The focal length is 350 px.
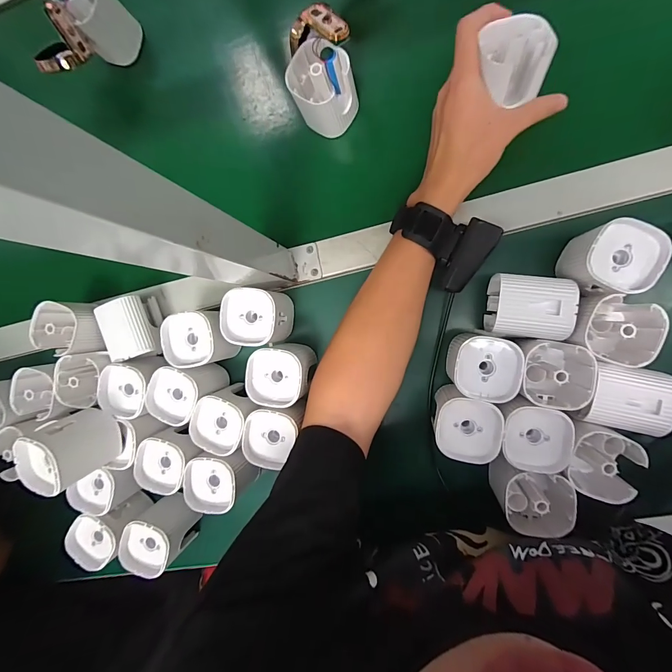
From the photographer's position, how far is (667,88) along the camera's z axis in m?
0.316

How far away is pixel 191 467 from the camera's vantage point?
36.1 centimetres

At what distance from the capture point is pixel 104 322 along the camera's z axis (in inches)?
15.07

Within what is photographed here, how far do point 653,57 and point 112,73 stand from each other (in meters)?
0.581

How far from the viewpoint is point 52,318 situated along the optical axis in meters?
0.386

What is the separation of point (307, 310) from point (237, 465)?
17.1 centimetres

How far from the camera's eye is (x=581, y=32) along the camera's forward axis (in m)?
0.343

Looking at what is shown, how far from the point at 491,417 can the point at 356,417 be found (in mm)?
119

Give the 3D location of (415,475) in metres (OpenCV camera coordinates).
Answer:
(0.080, 0.141, 0.357)

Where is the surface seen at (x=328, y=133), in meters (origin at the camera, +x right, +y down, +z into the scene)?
(-0.008, -0.216, 0.366)

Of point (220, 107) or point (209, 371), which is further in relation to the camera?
point (220, 107)

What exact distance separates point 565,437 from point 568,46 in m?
0.398

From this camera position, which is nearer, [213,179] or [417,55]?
[417,55]

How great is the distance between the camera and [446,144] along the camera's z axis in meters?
0.298

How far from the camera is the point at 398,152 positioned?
42.0 centimetres

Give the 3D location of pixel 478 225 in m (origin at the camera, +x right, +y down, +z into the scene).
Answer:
(0.127, -0.099, 0.305)

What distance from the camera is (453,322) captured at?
0.375 metres

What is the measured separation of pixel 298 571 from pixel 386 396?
157mm

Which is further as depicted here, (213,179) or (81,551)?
(213,179)

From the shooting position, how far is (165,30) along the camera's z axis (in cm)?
42.7

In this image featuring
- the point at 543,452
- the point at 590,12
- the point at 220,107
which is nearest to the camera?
the point at 543,452

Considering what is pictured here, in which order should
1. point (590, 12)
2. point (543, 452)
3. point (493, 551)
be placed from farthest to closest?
1. point (590, 12)
2. point (543, 452)
3. point (493, 551)

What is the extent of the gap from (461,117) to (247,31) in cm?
35.4
